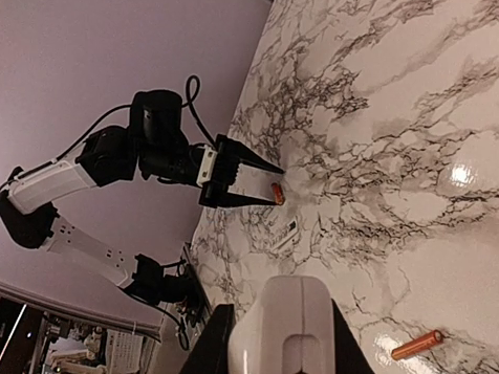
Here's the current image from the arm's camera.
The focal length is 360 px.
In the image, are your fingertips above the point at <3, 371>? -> Yes.
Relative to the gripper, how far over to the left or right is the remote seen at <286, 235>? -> Right 2.7 cm.
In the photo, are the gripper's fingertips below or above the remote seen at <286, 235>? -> Below.
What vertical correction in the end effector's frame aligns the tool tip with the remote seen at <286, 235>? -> Down 22.8 cm.
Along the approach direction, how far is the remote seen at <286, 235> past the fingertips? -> Roughly 28.5 cm.
